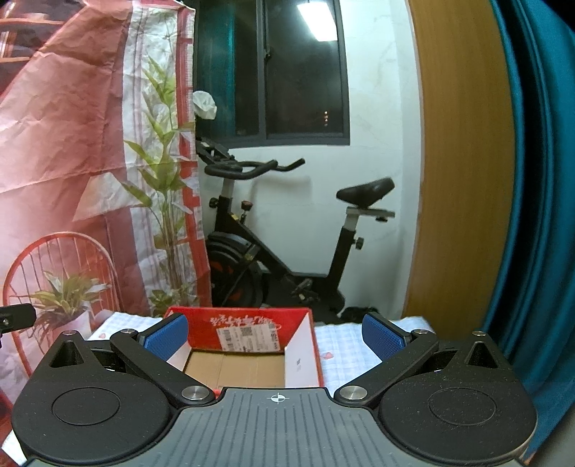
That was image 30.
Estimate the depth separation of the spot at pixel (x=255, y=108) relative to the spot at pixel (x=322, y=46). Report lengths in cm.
27.1
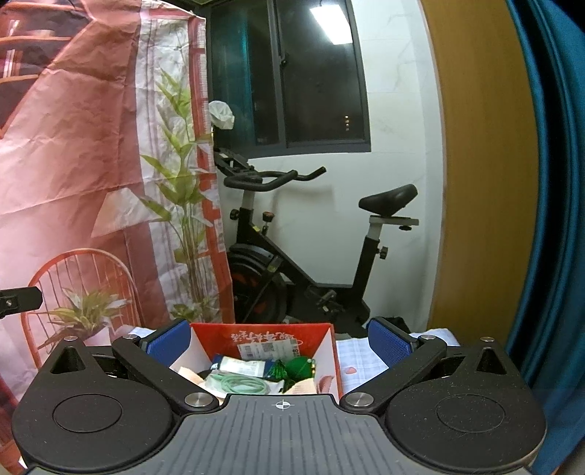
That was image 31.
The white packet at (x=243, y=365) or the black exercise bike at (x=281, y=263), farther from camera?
black exercise bike
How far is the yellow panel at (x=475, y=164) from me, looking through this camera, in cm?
54.6
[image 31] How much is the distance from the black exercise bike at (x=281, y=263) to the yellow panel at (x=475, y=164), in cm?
91.9
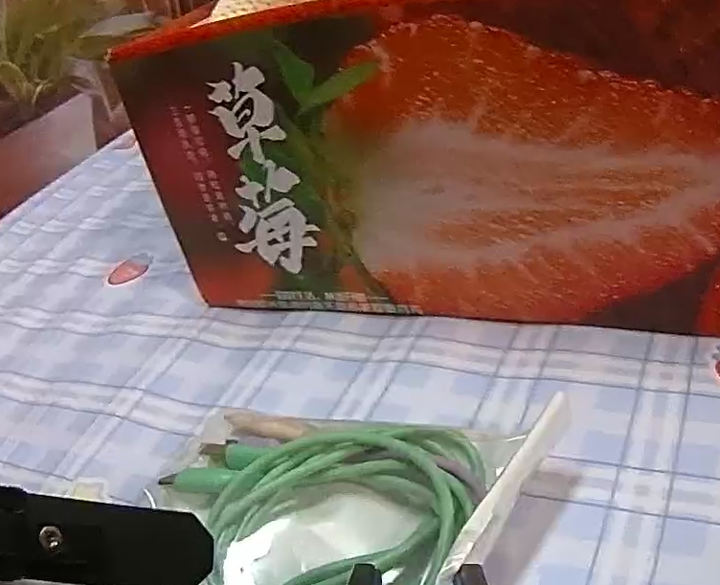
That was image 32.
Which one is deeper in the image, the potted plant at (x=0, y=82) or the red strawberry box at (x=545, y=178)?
potted plant
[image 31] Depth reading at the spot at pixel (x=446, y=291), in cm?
69.2
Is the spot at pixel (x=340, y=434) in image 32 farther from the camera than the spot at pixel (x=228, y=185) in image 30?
nope
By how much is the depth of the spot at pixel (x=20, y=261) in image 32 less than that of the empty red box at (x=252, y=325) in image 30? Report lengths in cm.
8.9
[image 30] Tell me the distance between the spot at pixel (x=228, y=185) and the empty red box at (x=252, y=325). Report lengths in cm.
81.3
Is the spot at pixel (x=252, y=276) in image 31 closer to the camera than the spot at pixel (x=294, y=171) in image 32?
nope
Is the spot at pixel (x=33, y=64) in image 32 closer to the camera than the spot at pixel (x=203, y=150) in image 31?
yep
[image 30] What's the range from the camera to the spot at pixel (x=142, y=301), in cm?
88.3
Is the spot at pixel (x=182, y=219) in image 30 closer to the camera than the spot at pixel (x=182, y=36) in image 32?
nope
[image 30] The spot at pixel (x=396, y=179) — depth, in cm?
120.1
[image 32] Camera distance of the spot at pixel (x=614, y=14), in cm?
18.5
